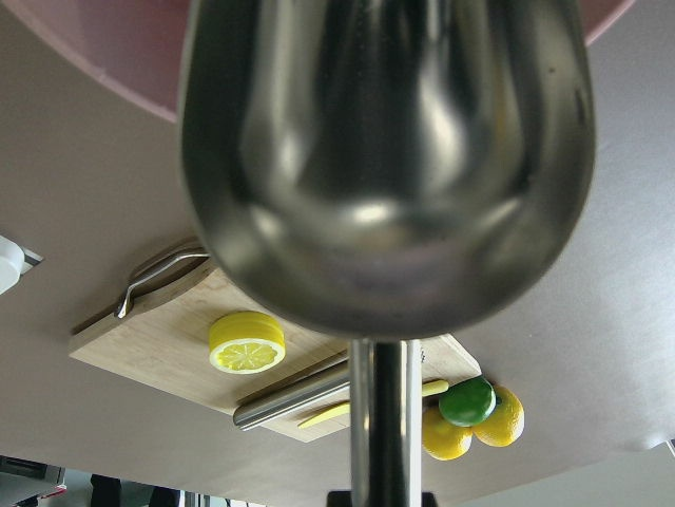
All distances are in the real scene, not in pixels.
- Tell me the distance between the point at [364, 77] and the point at [381, 365].
- Roughly 2.2 inches.
- From the camera, how far is the point at [242, 354]?
- Roughly 15.1 inches.
- Please tell me the depth of the point at [120, 341] as seen from the camera.
- Roughly 14.9 inches.
- Tell me the distance from the viewpoint to the point at [467, 359].
- Roughly 19.9 inches.
- the point at [381, 365] or the point at [201, 266] nearer to camera
- The point at [381, 365].
- Which would the camera see as farther away: the point at [140, 187] or the point at [364, 77]?
- The point at [140, 187].
- Between the point at [120, 341] and the point at [140, 187], how far is it?
- Roughly 5.8 inches.
